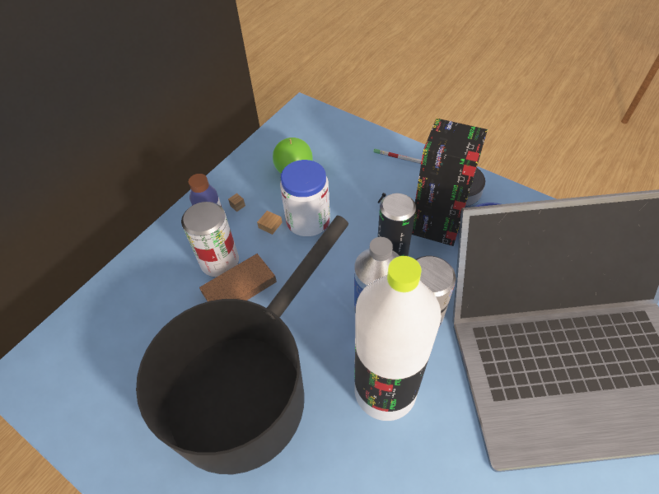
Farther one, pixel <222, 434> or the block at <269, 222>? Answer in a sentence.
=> From the camera's viewpoint, the farther of pixel <222, 434> and the block at <269, 222> is the block at <269, 222>.
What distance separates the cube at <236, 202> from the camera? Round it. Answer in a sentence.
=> The camera's distance to the cube at <236, 202> comes out to 0.89 metres.
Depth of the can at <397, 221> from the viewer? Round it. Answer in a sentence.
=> In camera coordinates, the can at <397, 221> has a depth of 0.72 metres.
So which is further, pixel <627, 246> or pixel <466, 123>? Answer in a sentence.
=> In this photo, of pixel <627, 246> and pixel <466, 123>, the more distant one is pixel <466, 123>.
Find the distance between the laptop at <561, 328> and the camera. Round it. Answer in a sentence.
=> Relative to the camera, the laptop at <561, 328> sits at a depth of 0.73 metres.
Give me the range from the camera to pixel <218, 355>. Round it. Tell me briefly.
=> Measured from the camera, pixel <218, 355> is 0.74 metres away.
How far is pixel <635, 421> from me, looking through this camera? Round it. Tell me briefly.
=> In camera coordinates, pixel <635, 421> has a depth of 0.65 metres.
